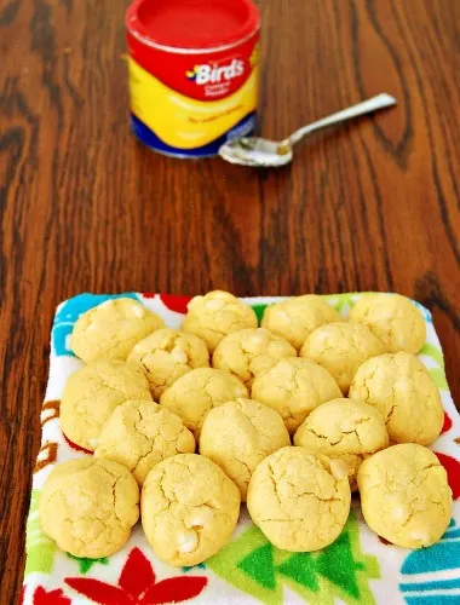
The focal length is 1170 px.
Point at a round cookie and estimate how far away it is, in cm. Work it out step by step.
Location: (188, 510)
Edge pixels: (183, 565), (194, 454)
Apparent size = sqrt((194 - 183)^2 + (565 - 454)^2) = 112 px
Physical size ≈ 4.8 cm
Depth = focal length * physical size / apparent size = 1170 * 4.8 / 112 = 50.1 cm
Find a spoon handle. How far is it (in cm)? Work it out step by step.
Location: (345, 115)
Edge pixels: (288, 139), (394, 97)
Apparent size = sqrt((394 - 288)^2 + (139 - 97)^2) = 114 px
Physical size ≈ 7.5 cm
Depth = focal length * physical size / apparent size = 1170 * 7.5 / 114 = 77.0 cm
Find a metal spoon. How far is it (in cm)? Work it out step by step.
Location: (285, 147)
Edge pixels: (228, 161), (394, 98)
Apparent size = sqrt((394 - 228)^2 + (161 - 98)^2) = 178 px
Physical size ≈ 11.1 cm
Depth = focal length * physical size / apparent size = 1170 * 11.1 / 178 = 73.0 cm
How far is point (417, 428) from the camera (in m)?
0.54
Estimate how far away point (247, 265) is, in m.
0.68
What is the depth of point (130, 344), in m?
0.57
